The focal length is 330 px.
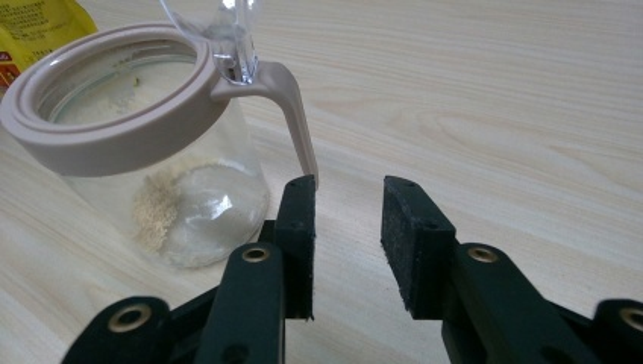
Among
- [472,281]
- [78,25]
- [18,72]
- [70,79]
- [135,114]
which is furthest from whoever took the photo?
[18,72]

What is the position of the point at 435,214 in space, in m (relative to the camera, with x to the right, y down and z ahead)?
(0.028, 0.008, 0.081)

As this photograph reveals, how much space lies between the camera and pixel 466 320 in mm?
70

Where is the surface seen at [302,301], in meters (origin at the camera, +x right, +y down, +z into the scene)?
(-0.004, 0.028, 0.078)

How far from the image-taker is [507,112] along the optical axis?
0.736ft

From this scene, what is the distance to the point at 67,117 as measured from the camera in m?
0.135

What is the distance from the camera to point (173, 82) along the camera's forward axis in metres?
0.152

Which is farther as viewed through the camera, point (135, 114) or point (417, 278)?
point (135, 114)

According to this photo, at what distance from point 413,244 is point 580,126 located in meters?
0.204

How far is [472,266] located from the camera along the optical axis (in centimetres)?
6.8

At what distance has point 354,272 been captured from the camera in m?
0.162

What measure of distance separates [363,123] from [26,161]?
0.804 ft

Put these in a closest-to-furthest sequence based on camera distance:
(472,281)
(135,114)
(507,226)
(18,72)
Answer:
(472,281) < (135,114) < (507,226) < (18,72)

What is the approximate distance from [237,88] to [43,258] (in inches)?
6.33

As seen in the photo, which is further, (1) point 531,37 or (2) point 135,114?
(1) point 531,37

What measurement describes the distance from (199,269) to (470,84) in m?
0.226

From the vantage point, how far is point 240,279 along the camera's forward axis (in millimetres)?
63

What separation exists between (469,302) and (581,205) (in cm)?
15.6

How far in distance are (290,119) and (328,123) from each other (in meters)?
0.108

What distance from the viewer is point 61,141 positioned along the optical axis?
0.328ft

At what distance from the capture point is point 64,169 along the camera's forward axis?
0.356 feet

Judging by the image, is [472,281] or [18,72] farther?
[18,72]

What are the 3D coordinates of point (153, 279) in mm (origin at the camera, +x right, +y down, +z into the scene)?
(-86, 50, 169)
